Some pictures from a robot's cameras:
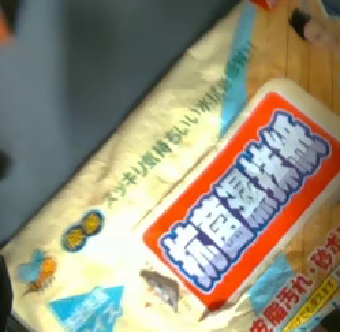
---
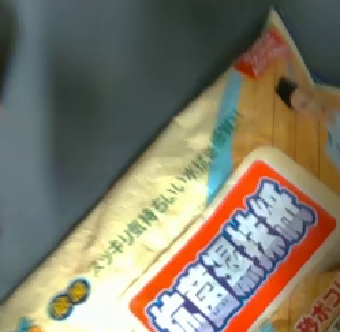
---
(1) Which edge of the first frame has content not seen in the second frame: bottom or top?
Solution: Bottom
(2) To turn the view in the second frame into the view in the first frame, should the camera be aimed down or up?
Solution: Down
